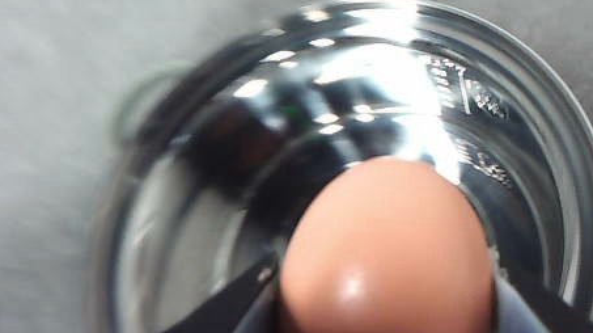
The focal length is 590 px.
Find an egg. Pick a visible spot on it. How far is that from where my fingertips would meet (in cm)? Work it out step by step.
Where the fingertips would meet: pixel (384, 266), depth ≈ 13.4 cm
Egg: pixel (388, 289), depth ≈ 10.1 cm
Forward = object depth - fingertip depth = 10.1 - 13.4 = -3.3 cm
Right of the fingertips ≈ 0.1 cm
Down from the fingertips ≈ -0.3 cm
Straight-line distance = sqrt(forward^2 + right^2 + down^2) = sqrt((-3.3)^2 + 0.1^2 + (-0.3)^2) = 3.3 cm
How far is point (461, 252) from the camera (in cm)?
11.0
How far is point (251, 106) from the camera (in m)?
0.33
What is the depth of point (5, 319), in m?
0.44
